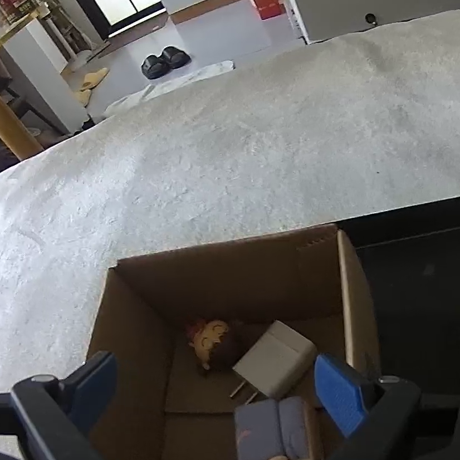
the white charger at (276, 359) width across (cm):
5
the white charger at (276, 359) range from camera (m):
0.27
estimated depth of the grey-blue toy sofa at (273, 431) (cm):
22
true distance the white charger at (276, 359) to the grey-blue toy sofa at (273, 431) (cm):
6
